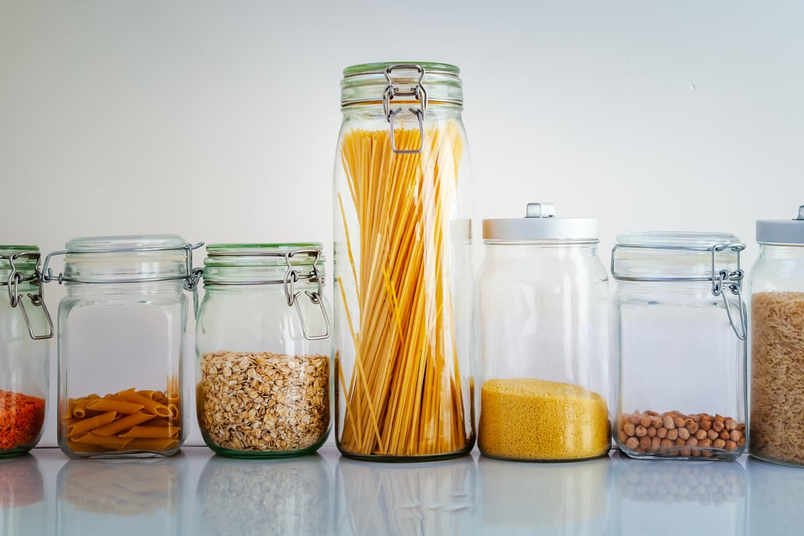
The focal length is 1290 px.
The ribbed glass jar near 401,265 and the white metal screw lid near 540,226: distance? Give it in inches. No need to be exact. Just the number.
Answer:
4
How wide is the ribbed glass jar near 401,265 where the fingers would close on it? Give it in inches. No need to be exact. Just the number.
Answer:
4
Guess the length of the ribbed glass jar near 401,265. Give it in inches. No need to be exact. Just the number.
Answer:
12
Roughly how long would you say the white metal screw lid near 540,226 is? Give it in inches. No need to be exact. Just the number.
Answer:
3
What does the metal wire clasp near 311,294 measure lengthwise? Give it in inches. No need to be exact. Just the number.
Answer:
3
